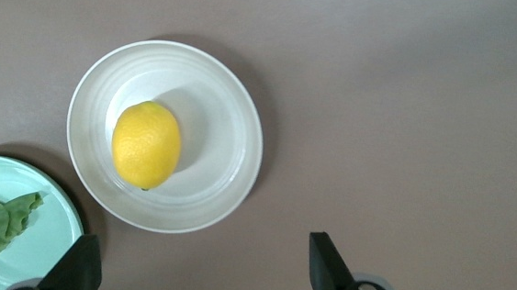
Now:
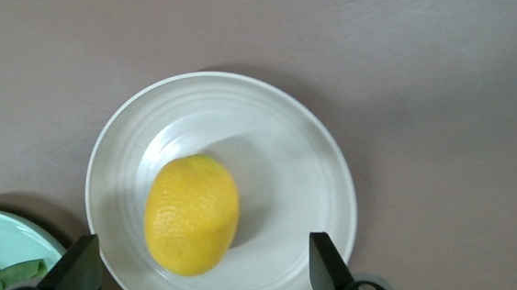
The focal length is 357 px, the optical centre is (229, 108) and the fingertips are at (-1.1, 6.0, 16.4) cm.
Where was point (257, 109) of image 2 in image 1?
[191, 67]
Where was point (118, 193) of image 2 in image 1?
[92, 136]
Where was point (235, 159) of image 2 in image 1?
[177, 104]
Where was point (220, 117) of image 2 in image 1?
[165, 74]
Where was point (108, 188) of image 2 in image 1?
[84, 133]
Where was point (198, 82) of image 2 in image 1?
[147, 48]
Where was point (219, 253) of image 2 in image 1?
[168, 172]
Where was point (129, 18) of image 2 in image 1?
[90, 1]
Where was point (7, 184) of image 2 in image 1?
[4, 136]
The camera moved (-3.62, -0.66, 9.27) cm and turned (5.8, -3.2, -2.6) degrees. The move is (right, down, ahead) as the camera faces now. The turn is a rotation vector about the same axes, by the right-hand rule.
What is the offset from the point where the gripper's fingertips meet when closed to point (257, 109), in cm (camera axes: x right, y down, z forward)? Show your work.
Match in image 1: (191, 67)
Lens distortion: small
Corrected for the turn = (191, 67) rotated by (-5.8, 3.2, 2.6) degrees = (212, 102)
Shift in x = 212 - 257 = -45 px
Pixels from centre = 212 - 229 = -17 px
Depth = (focal length * move right - pixels from centre * move ahead) / shift = (357 * (-3.62) - (-17) * 9.27) / (-45) = (-1292.34 - (-157.59)) / (-45) = -1134.75 / (-45) = 25.2 cm
Right of the camera = (x - centre x) * depth / focal length = (257 - 229) * 25.2 / 357 = 2.0 cm
Down from the camera = (y - centre y) * depth / focal length = (109 - 108) * 25.2 / 357 = 0.1 cm
Offset = (right, down, depth) - fingertips = (2.0, 0.1, 25.2) - (-1.1, 6.0, 16.4) = (3.1, -5.9, 8.8) cm
Between the fingers? no
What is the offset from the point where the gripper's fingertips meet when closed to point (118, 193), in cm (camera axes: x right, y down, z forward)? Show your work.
Match in image 1: (92, 136)
Lens distortion: small
Corrected for the turn = (92, 136) rotated by (-5.8, 3.2, 2.6) degrees = (111, 166)
Shift in y = 166 - 193 = -27 px
Pixels from centre = 166 - 108 = 58 px
Depth = (focal length * move down - pixels from centre * move ahead) / shift = (357 * (-0.66) - 58 * 9.27) / (-27) = (-235.62 - 537.66) / (-27) = -773.28 / (-27) = 28.6 cm
Right of the camera = (x - centre x) * depth / focal length = (118 - 229) * 28.6 / 357 = -8.9 cm
Down from the camera = (y - centre y) * depth / focal length = (193 - 108) * 28.6 / 357 = 6.8 cm
Offset = (right, down, depth) - fingertips = (-8.9, 6.8, 28.6) - (-1.1, 6.0, 16.4) = (-7.8, 0.8, 12.2) cm
Between the fingers? no
